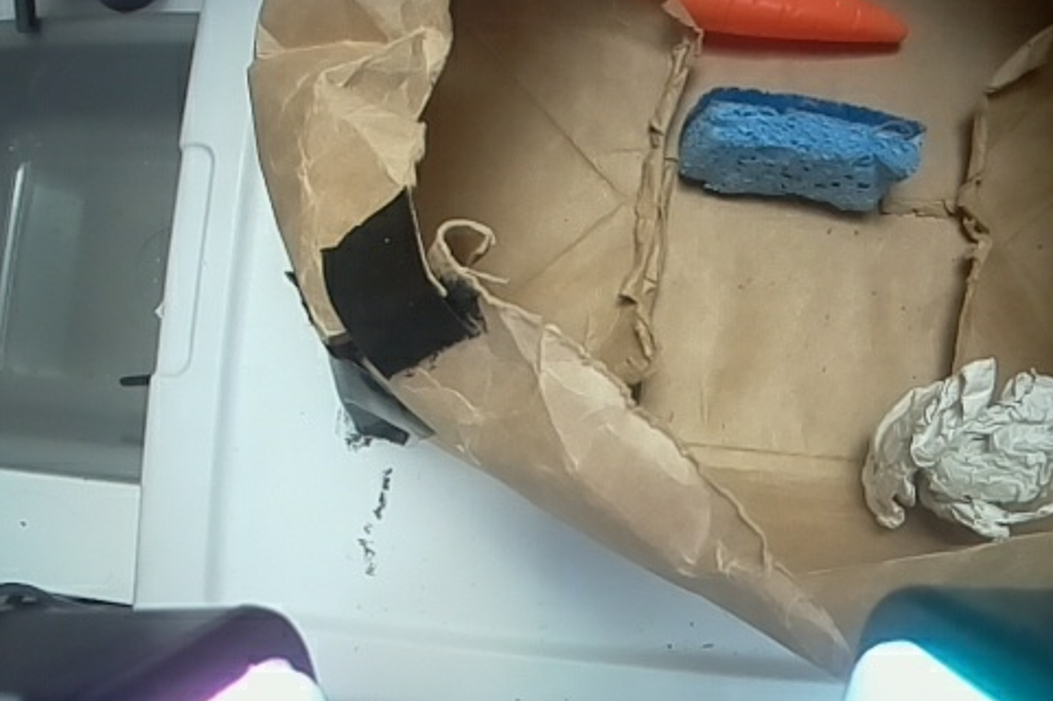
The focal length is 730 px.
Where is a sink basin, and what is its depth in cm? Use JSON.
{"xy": [31, 288], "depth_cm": 31.0}
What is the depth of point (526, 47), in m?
0.243
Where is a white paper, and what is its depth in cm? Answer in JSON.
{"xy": [984, 463], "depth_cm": 17.8}
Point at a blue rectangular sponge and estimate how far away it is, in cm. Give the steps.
Location: (751, 141)
Edges: (683, 133), (917, 166)
Size in pixels = sqrt((917 - 683)^2 + (166 - 133)^2) = 236 px
Real size: about 7.1 cm
Depth = focal length * real size / size in pixels = 730 * 7.1 / 236 = 22.0 cm
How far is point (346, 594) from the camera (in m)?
0.246
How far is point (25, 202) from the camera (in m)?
0.312
